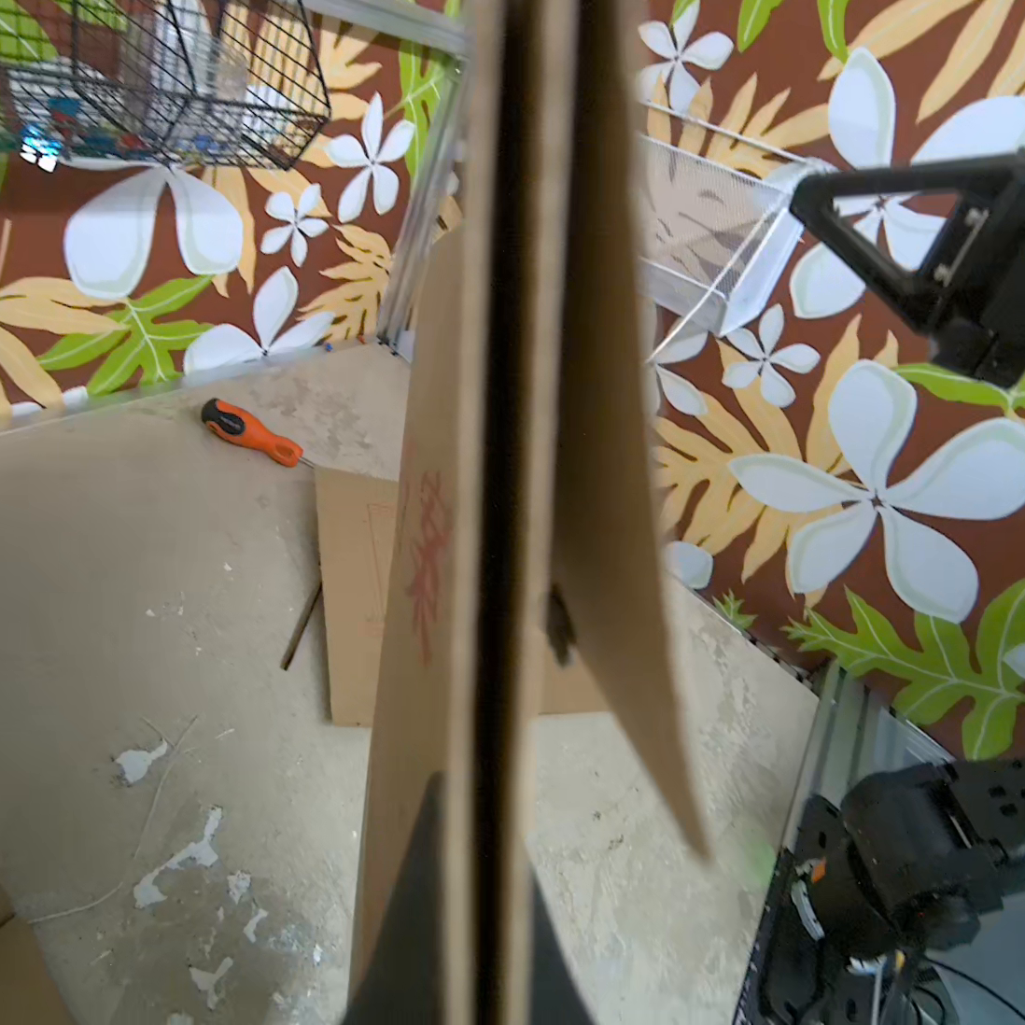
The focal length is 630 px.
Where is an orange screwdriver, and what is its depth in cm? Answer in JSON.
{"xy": [231, 424], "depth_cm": 64.0}
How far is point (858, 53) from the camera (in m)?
0.563
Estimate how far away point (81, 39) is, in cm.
47.9
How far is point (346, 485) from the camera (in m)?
0.619
